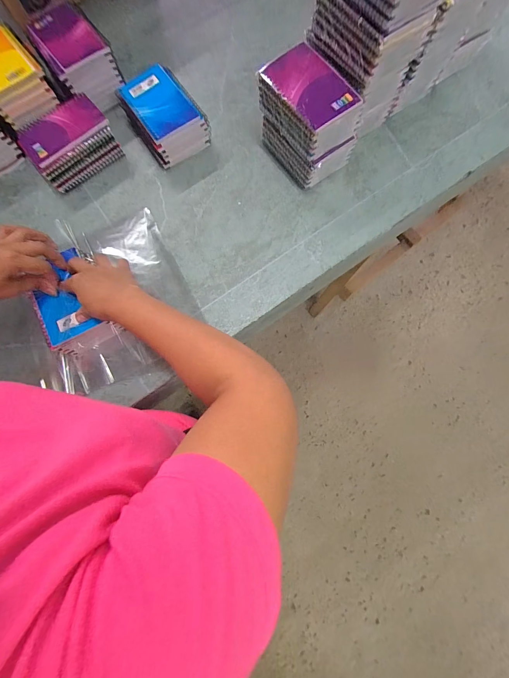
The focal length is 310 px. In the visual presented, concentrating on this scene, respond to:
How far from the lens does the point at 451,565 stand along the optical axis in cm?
114.9

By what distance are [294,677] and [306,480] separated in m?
0.665

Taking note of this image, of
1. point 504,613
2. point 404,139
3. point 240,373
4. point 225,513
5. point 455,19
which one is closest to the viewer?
point 225,513

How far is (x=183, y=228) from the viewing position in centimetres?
52.9

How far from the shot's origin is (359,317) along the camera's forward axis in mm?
1356

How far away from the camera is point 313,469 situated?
1.234 metres

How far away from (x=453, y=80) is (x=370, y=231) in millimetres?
351

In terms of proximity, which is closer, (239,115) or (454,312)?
(239,115)

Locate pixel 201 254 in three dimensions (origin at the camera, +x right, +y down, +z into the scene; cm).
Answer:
(-8.9, -14.3, 51.8)

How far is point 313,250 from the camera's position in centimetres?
50.6

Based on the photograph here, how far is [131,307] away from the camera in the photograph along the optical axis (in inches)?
13.55

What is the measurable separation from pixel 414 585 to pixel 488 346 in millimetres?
991

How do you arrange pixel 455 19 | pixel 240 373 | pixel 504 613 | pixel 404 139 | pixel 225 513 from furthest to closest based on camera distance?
pixel 504 613 → pixel 404 139 → pixel 455 19 → pixel 240 373 → pixel 225 513

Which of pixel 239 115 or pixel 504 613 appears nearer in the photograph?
pixel 239 115

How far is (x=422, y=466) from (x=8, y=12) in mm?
1771

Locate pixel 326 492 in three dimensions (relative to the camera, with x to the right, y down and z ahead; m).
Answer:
(0.285, 0.605, 1.216)

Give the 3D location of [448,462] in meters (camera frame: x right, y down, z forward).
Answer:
(0.763, 0.487, 1.215)

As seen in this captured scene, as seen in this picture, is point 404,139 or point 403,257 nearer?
point 404,139

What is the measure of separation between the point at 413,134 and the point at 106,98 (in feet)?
1.896

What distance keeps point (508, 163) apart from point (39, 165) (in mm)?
2002

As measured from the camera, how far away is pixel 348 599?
114.4cm

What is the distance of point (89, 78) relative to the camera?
1.908 ft

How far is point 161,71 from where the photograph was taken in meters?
0.542
